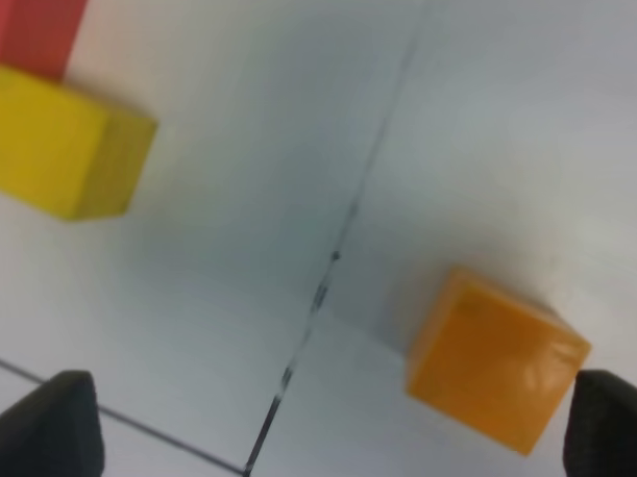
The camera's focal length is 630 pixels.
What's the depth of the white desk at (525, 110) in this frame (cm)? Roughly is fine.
22 cm
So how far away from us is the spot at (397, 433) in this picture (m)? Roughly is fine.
0.25 m
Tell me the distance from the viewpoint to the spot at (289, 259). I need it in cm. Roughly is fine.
25 cm
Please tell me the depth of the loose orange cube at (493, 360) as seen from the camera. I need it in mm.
198 mm
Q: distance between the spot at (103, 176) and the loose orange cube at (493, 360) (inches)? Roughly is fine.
6 in
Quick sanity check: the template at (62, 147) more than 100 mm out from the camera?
yes
